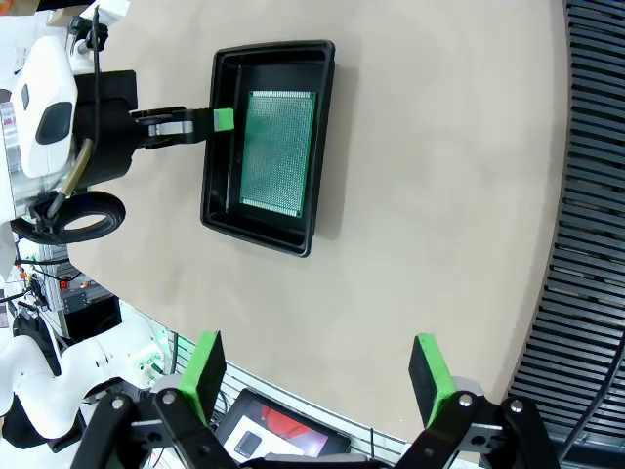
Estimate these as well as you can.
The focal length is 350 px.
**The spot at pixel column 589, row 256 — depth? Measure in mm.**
Somewhere near 188 millimetres.

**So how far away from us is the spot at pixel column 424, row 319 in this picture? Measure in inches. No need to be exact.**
It's 11 inches away.

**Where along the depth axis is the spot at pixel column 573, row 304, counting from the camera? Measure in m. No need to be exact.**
Around 0.20 metres.

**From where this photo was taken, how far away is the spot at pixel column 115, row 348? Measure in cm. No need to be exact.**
72 centimetres from the camera.

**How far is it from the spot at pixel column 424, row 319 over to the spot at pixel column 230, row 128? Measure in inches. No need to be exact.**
My estimate is 10 inches.

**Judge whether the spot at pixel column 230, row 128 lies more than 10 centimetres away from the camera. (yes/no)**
Yes

